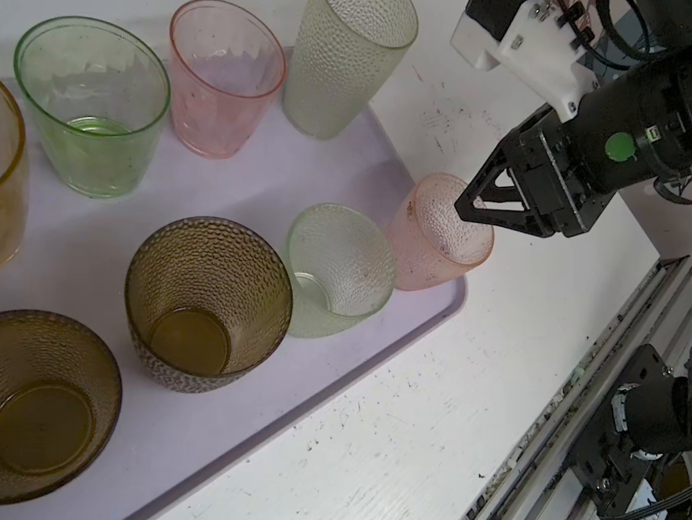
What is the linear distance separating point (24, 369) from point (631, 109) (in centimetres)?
34.1

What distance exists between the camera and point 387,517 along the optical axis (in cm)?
31.3

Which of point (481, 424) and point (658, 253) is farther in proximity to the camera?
point (658, 253)

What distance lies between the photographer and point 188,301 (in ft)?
0.99

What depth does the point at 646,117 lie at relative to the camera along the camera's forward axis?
0.23 meters

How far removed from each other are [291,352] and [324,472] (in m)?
0.08

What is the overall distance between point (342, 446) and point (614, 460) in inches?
10.80

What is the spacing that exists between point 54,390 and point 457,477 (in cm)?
28.1

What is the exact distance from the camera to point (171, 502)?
255mm

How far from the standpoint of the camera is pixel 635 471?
1.368ft

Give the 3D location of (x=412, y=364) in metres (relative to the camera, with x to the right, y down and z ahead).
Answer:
(0.056, 0.081, 0.372)

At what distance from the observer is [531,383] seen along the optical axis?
0.42 metres

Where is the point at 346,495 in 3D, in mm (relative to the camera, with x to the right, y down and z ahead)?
(1, 153, 308)

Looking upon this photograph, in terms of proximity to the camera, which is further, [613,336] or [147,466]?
[613,336]

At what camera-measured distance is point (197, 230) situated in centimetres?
24.0

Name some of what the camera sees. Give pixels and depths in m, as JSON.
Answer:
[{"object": "pale-lavender tray", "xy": [158, 438], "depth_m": 0.275}]

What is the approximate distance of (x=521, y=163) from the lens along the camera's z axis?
27.3cm

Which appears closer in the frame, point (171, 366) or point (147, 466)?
point (171, 366)
